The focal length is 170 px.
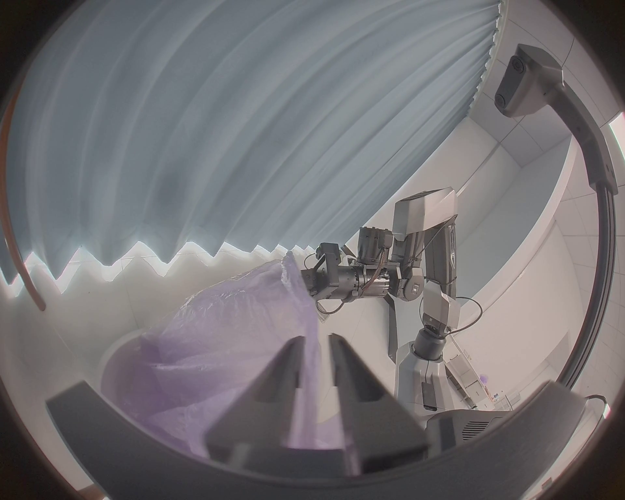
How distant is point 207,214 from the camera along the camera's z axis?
1.984 feet

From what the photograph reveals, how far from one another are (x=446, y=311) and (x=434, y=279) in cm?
7.3

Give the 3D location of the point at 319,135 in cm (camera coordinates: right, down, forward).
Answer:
(2.4, -42.2, 54.5)

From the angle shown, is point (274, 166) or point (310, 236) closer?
point (274, 166)

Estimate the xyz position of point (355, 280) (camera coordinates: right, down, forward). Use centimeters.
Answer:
(7.0, 4.7, 26.8)

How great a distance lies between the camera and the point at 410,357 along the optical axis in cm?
32.6

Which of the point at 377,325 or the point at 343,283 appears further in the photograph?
the point at 377,325

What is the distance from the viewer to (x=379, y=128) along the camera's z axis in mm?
660

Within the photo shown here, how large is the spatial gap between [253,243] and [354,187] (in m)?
0.727

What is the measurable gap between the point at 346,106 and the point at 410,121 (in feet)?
1.703

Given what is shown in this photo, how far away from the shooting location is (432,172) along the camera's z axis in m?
1.481

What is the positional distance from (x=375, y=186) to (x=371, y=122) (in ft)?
2.240

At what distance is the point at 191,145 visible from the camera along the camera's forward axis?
346 mm

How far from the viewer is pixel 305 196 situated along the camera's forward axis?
83.5cm

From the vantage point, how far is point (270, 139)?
1.612ft

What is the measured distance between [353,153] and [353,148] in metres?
0.032

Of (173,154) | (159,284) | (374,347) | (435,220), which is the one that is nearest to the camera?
(435,220)

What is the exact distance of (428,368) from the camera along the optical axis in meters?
0.284

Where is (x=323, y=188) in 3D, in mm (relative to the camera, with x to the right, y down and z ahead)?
(58, -331, 867)

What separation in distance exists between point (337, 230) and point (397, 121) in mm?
1043

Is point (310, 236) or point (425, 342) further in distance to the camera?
point (310, 236)

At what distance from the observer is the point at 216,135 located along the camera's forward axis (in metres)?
0.353

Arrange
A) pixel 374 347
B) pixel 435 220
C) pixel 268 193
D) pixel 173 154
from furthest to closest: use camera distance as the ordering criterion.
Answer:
1. pixel 374 347
2. pixel 268 193
3. pixel 173 154
4. pixel 435 220
